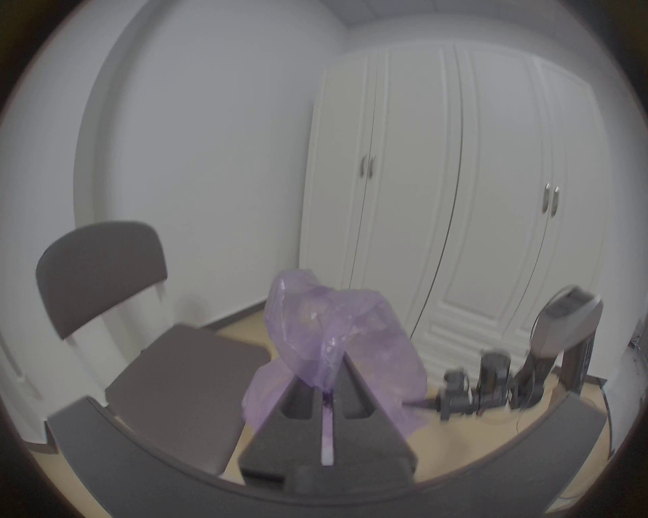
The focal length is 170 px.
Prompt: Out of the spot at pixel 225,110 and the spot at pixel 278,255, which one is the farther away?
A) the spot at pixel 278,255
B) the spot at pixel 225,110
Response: A

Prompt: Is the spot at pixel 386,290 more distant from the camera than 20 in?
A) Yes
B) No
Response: A

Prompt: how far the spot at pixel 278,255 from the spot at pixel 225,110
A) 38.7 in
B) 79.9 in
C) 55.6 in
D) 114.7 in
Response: A

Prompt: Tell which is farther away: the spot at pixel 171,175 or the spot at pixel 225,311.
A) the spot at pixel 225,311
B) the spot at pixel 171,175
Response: A

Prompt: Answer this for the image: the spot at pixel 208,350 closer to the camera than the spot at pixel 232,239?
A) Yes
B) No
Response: A

